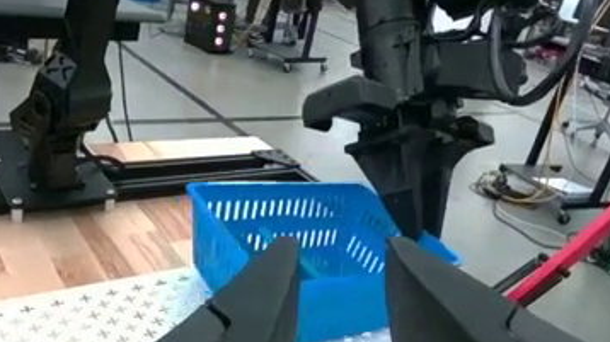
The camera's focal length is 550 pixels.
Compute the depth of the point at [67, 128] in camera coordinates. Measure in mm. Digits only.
621
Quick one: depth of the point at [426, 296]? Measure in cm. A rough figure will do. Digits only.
8
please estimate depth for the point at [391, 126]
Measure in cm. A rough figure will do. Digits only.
38
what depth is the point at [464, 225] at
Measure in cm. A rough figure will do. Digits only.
297
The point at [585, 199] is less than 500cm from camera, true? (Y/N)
Y
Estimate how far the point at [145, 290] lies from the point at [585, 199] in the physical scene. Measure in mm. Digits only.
3501
